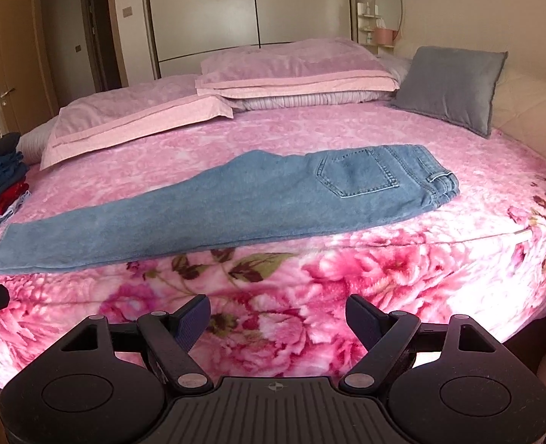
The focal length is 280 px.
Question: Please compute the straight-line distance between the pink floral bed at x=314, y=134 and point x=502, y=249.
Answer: Approximately 59.0 centimeters

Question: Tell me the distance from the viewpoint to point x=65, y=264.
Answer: Approximately 38.5 centimeters

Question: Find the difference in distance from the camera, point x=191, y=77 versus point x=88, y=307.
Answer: Approximately 70.2 centimeters

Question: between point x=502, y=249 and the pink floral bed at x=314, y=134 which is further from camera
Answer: The pink floral bed at x=314, y=134

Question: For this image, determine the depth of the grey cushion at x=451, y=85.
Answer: Approximately 80.7 centimeters

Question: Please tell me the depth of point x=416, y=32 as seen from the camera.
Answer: Approximately 132.8 centimeters

